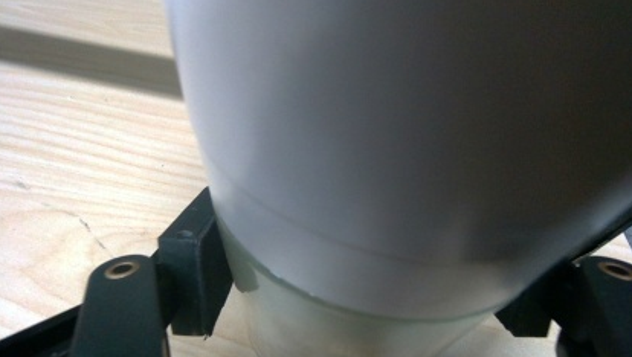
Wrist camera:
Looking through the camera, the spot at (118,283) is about 6.2 cm away.
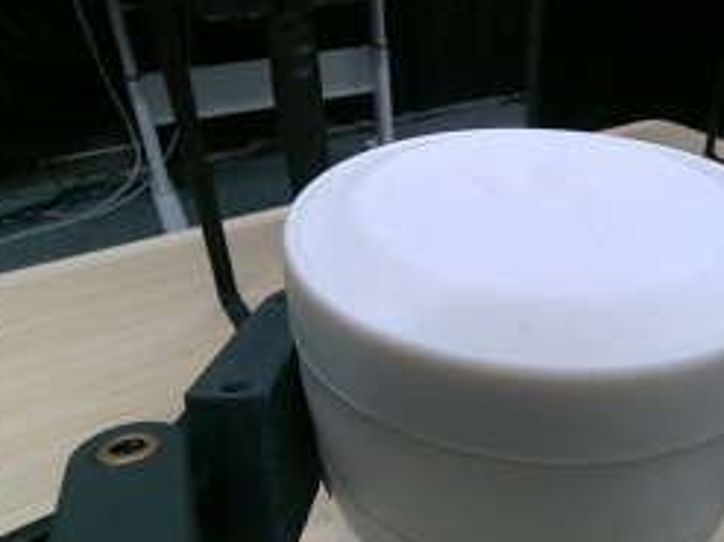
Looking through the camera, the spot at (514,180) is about 8.2 cm away.
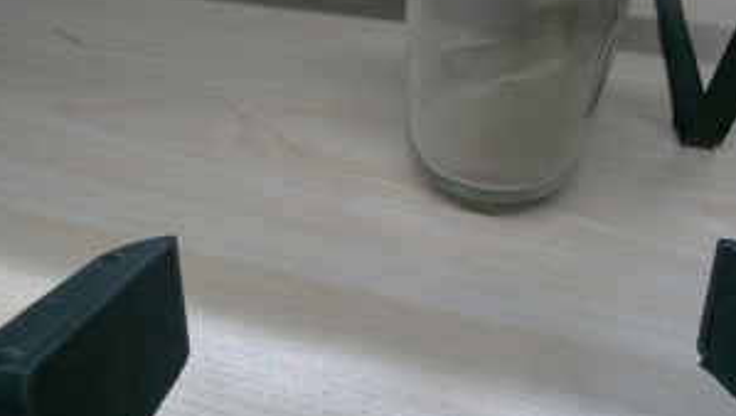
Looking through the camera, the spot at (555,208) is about 24.6 cm away.
